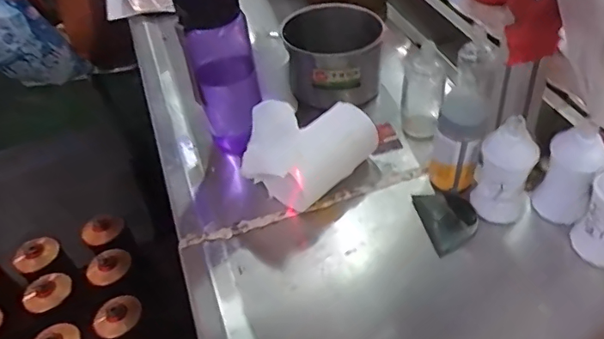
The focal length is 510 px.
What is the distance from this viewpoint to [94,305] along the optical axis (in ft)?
3.403

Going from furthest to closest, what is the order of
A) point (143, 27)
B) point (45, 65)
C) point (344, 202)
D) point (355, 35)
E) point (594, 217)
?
point (45, 65) → point (143, 27) → point (355, 35) → point (344, 202) → point (594, 217)

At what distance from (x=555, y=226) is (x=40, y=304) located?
973 mm

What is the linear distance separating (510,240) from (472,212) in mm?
67

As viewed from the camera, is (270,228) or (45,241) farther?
(45,241)

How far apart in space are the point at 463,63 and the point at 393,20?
315 mm

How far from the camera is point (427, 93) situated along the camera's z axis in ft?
2.031

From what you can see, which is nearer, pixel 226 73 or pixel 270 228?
pixel 270 228

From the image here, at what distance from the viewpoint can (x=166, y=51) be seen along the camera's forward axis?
976 millimetres

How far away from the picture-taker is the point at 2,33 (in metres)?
1.154

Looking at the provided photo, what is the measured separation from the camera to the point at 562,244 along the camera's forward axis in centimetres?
52.4

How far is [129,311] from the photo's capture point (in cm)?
99.5

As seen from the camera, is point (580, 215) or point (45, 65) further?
point (45, 65)

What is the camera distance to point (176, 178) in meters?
0.640

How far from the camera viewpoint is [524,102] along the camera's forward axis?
529 millimetres

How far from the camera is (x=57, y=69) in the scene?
1304mm

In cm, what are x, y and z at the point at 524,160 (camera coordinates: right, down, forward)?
(22.4, -1.0, 48.4)

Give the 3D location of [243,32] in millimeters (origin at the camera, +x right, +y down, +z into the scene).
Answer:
(-63, -155, 585)

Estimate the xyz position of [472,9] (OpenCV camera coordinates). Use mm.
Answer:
(293, -277, 841)

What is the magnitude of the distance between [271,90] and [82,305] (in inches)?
25.06

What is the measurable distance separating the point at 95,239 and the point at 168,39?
18.79 inches

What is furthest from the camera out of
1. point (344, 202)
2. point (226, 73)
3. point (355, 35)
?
point (355, 35)

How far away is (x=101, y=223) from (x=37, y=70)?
39.0 centimetres
